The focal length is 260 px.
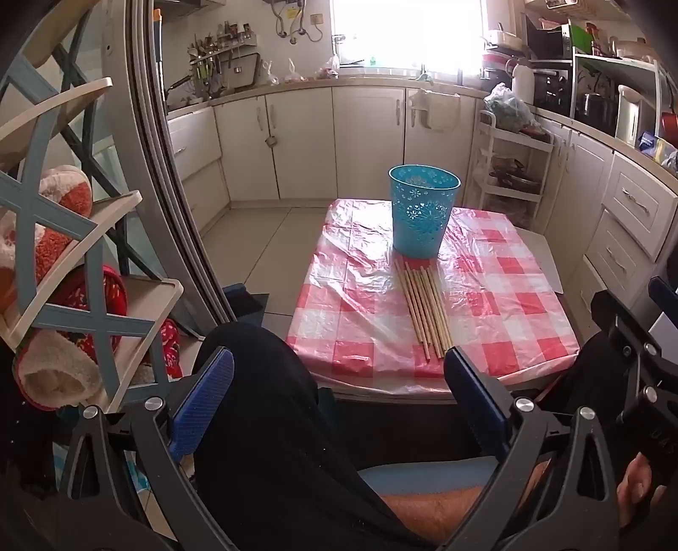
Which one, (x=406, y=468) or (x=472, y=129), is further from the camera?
(x=472, y=129)

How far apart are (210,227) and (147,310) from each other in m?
1.305

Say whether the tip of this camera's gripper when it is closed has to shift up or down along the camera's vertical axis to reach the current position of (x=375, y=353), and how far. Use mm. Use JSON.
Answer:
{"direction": "down", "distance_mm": 72}

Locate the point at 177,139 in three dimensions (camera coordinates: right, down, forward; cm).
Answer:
(-77.8, -66.0, 96.9)

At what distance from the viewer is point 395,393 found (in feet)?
1.006

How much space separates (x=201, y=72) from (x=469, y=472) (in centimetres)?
235.5

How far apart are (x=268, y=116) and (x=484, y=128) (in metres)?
1.118

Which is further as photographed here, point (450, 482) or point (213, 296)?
point (213, 296)

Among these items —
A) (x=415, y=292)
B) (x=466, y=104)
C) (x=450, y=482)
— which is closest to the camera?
(x=450, y=482)

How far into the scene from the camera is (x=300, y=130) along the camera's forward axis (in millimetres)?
1253

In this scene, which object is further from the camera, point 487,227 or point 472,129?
point 472,129

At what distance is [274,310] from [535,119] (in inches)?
64.38

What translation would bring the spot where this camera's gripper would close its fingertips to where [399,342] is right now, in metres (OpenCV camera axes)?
(0.089, 0.061, 0.225)

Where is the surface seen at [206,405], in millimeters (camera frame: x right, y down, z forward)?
(-49, 49, 80)

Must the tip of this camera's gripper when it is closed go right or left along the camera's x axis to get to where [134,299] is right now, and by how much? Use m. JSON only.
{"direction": "left", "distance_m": 0.339}

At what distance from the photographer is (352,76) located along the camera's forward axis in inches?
55.19

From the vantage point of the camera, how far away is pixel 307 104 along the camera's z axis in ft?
3.767

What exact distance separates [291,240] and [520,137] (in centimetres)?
125.1

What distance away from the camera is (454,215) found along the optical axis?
2.082 ft

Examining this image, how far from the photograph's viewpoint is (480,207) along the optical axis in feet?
3.706

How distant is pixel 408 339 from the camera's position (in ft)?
1.181

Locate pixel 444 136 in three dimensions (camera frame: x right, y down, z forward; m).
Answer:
(0.556, -0.719, 1.135)

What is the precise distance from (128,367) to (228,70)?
6.496ft

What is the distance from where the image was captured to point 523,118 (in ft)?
2.505

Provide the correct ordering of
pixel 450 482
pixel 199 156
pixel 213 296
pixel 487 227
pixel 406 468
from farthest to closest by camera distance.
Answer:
1. pixel 199 156
2. pixel 487 227
3. pixel 213 296
4. pixel 406 468
5. pixel 450 482

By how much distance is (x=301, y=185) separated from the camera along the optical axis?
1.489m

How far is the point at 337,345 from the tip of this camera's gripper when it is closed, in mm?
235
